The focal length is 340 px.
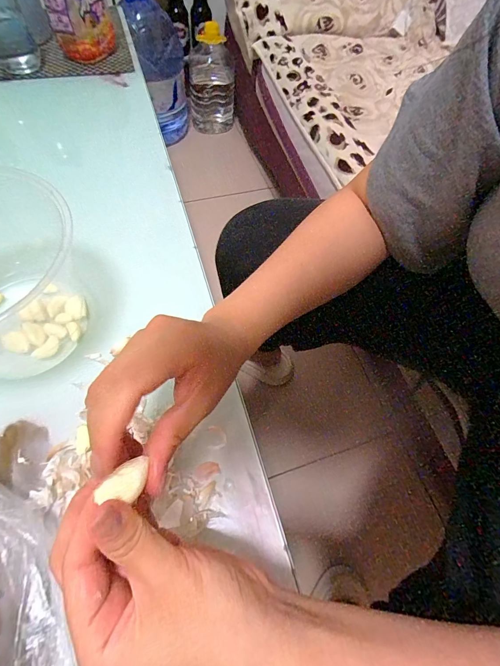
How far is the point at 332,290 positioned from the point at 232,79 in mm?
1118

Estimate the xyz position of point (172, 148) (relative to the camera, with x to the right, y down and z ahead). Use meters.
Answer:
(-0.296, -0.718, 1.184)

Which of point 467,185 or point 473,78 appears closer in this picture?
point 473,78

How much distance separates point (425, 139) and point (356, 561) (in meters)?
0.71

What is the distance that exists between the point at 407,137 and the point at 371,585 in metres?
0.72

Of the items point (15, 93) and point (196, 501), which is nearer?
point (196, 501)

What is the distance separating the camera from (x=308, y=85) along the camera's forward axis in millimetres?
709

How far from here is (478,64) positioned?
0.19 meters

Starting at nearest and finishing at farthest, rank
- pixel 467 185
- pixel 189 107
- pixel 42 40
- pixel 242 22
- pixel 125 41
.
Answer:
pixel 467 185, pixel 42 40, pixel 125 41, pixel 242 22, pixel 189 107

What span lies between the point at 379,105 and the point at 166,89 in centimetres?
65.3

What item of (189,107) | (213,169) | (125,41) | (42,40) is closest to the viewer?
(42,40)

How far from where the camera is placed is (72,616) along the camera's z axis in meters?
0.17

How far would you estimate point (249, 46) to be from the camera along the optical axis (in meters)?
0.81

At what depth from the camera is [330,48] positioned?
793mm

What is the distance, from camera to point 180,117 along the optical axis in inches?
42.50

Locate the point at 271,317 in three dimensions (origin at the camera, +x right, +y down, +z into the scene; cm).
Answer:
(1.7, -1.7, 27.4)

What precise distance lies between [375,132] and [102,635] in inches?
31.95

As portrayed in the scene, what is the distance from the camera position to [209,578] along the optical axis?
0.577 feet

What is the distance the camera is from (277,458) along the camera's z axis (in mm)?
759

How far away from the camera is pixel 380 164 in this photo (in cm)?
28.5

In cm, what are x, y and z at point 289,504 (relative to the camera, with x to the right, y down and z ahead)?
(7.6, 32.1, 73.2)

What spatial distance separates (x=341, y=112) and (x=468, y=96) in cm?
58.3
